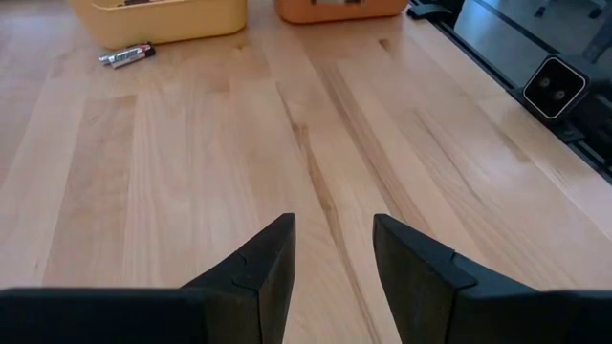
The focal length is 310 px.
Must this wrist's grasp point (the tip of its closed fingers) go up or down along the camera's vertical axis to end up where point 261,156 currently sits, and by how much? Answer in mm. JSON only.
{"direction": "up", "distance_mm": 35}

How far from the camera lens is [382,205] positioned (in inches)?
9.18

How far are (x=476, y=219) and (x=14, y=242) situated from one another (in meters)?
0.33

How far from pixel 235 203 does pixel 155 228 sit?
58 millimetres

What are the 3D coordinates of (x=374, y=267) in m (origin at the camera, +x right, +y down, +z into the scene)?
(0.043, 0.060, 0.204)

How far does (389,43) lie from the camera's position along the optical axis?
0.38 meters

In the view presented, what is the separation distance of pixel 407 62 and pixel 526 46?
208.2cm

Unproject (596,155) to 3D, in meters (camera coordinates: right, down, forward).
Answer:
(0.252, -0.017, 0.269)

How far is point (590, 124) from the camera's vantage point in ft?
0.87

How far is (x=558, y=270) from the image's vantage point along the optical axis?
20.3 cm

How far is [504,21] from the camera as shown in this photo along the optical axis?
209.0 cm

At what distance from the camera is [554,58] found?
0.27 m

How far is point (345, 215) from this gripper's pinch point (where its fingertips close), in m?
0.12

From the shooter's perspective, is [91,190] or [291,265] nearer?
[291,265]

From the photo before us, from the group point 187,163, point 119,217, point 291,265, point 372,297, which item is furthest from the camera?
point 187,163

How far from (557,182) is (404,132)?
0.421ft

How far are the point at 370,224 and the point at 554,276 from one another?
122 millimetres

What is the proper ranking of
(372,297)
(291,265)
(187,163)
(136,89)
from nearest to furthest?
(291,265) → (372,297) → (187,163) → (136,89)

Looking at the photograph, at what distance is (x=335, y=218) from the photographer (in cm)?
22.6

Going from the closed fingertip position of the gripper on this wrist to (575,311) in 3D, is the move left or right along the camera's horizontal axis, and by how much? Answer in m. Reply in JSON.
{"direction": "right", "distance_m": 0.020}

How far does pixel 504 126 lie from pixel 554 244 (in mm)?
120

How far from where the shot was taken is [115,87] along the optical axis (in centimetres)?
32.0

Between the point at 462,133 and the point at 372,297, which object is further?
the point at 462,133

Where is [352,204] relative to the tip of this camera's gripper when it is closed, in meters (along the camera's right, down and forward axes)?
(0.023, 0.003, 0.125)

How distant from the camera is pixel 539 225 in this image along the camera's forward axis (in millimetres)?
224

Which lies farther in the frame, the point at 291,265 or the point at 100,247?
the point at 100,247

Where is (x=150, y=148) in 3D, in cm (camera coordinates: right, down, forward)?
(-13.7, -2.3, 26.7)
